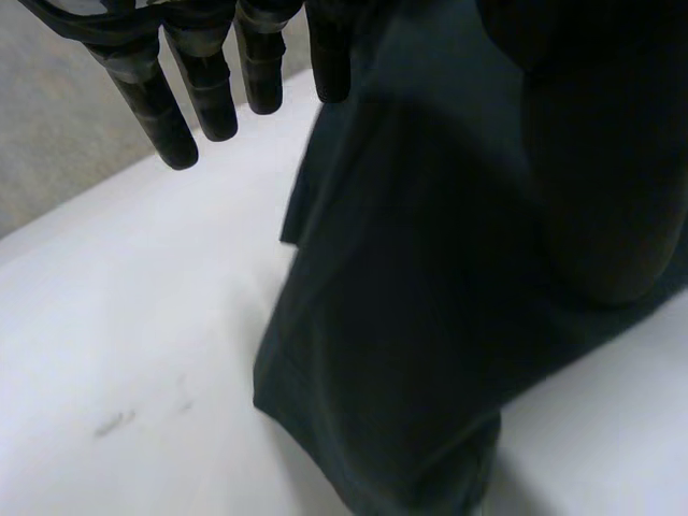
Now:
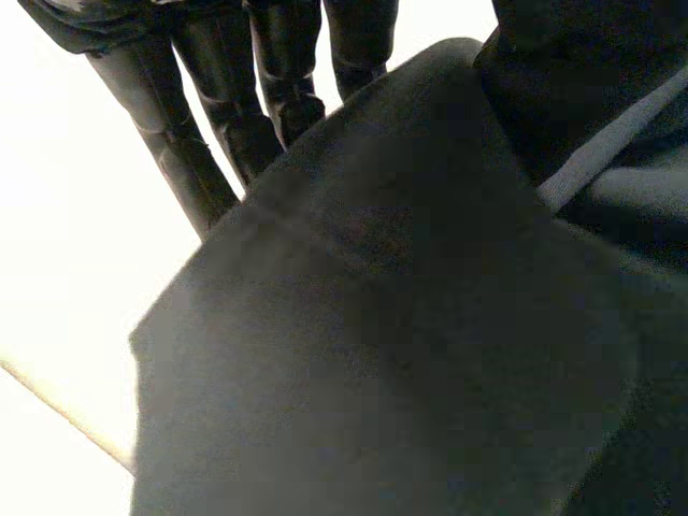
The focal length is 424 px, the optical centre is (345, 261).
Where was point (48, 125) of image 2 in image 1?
out of view
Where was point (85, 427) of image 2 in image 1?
out of view
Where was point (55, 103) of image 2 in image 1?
out of view
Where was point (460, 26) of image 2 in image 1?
out of view
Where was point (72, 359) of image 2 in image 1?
out of view
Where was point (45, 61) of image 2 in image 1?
out of view
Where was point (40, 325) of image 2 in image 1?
out of view
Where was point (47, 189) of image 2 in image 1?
out of view
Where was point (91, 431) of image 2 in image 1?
out of view
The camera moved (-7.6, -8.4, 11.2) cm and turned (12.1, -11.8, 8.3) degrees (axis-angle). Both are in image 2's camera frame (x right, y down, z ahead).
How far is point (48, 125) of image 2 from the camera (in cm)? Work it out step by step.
Same point in image 1: out of view, so can't triangulate
Estimated depth ≈ 52.9 cm
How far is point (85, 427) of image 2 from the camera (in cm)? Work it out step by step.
Same point in image 1: out of view, so can't triangulate
Estimated depth ≈ 61.9 cm
